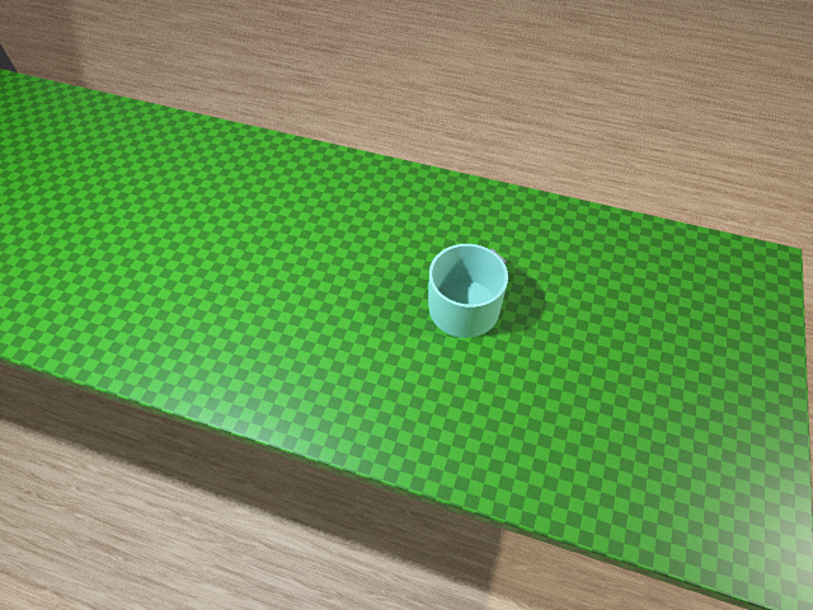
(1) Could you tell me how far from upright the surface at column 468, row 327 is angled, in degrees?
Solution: 2°
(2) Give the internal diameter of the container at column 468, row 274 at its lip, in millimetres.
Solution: 115 mm
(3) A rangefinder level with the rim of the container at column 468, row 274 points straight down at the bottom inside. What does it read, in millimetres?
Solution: 92 mm
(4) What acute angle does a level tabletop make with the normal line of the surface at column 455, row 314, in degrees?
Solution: 1°
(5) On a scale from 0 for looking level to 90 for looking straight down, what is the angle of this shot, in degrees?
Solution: 56°
